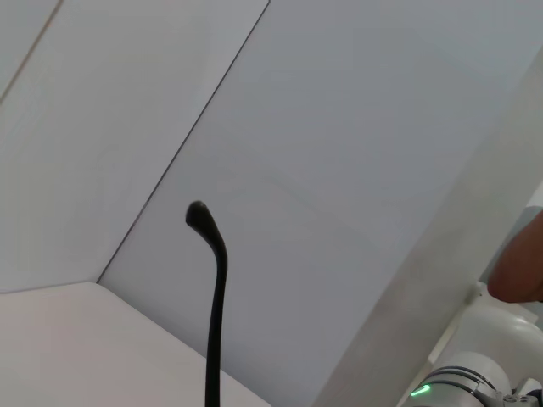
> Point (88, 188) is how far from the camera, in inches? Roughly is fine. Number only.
25
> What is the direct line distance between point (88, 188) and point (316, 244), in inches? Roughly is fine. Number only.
12
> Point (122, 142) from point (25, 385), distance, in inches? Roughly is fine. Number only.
12
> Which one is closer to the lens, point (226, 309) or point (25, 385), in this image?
point (25, 385)
